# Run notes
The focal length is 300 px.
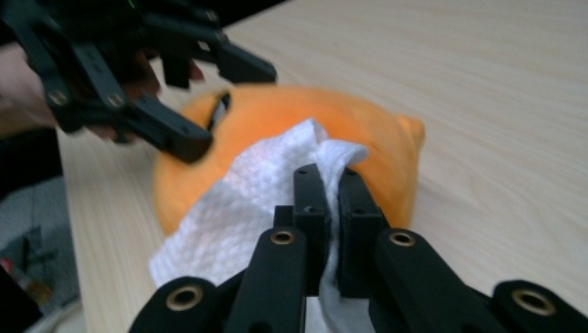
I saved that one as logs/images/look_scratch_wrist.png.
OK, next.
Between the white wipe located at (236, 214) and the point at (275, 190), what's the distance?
About 1.5 centimeters.
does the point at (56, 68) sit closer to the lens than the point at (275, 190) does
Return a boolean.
False
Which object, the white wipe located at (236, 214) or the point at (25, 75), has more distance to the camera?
The point at (25, 75) sits farther back.
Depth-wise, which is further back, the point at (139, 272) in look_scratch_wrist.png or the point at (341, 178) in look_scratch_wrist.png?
The more distant is the point at (139, 272) in look_scratch_wrist.png.
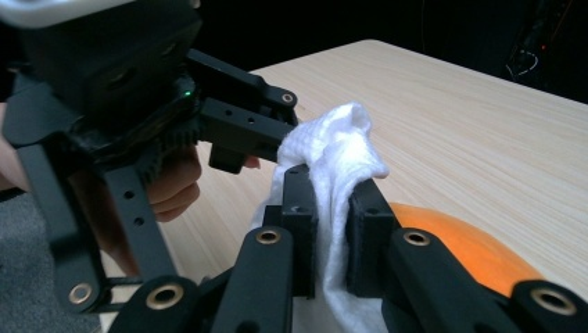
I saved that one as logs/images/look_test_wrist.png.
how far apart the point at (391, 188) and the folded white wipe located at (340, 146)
Best guess: 23.6 centimeters.
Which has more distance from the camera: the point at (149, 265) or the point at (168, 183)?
That's the point at (168, 183).
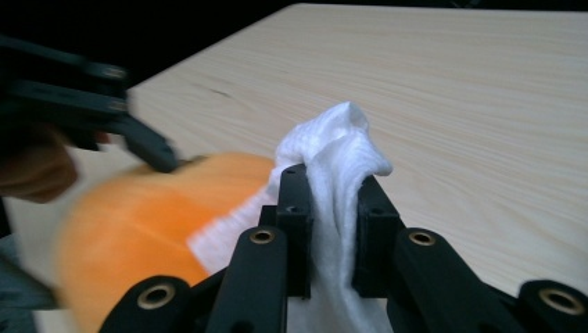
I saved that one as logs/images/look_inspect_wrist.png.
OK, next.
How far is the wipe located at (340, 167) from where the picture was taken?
That's 8.7 centimeters.
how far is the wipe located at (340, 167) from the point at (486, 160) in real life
I get 19.1 centimeters.
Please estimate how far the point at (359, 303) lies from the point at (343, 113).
Approximately 5.9 centimeters.
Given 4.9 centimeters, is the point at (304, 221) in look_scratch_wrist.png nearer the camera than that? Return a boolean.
False
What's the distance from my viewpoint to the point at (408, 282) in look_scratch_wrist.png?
Close to 5.5 centimeters.
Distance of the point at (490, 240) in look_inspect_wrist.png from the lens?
That's 17.9 centimeters.
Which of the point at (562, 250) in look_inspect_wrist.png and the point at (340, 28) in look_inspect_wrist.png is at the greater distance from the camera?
The point at (340, 28) in look_inspect_wrist.png, I'd say.
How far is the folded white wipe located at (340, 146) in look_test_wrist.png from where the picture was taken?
Maybe 7.6 centimeters.
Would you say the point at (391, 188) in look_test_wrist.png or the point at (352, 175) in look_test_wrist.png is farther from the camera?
The point at (391, 188) in look_test_wrist.png is the farther one.
